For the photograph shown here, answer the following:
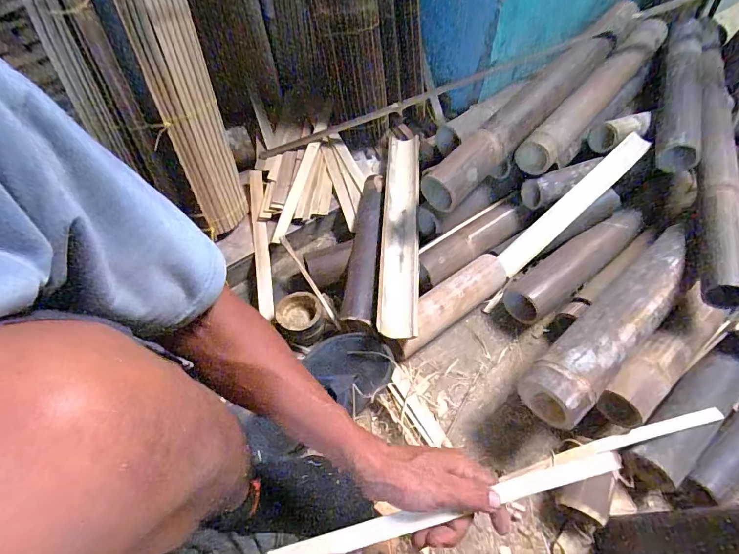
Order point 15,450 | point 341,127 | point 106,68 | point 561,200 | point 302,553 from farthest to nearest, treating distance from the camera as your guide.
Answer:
1. point 341,127
2. point 561,200
3. point 106,68
4. point 302,553
5. point 15,450

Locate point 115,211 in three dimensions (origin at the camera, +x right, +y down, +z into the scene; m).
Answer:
(-0.145, -0.038, 0.223)

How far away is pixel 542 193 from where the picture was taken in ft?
2.409

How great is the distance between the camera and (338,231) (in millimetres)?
786

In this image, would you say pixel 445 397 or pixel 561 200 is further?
pixel 561 200

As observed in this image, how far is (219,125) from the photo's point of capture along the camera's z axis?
67.2cm

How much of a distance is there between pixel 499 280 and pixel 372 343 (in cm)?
26.7

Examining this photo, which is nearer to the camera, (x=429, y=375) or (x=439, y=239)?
(x=429, y=375)

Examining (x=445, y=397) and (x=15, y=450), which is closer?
(x=15, y=450)

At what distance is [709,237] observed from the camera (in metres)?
0.577

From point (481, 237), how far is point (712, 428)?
0.437 m

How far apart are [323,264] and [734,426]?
26.98 inches

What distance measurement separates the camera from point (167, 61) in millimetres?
550

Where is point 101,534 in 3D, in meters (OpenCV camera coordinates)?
(-0.089, 0.085, 0.129)

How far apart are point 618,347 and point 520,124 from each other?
410 mm

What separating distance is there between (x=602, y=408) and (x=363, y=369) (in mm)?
340

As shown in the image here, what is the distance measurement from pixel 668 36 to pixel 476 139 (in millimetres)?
552

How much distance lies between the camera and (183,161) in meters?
0.615

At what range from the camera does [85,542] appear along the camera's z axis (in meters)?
0.126

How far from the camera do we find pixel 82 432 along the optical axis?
0.130 meters

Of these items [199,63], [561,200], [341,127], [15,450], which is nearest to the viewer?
[15,450]

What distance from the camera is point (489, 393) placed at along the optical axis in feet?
2.106

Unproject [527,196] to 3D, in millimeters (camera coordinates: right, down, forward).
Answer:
(302, -154, 745)
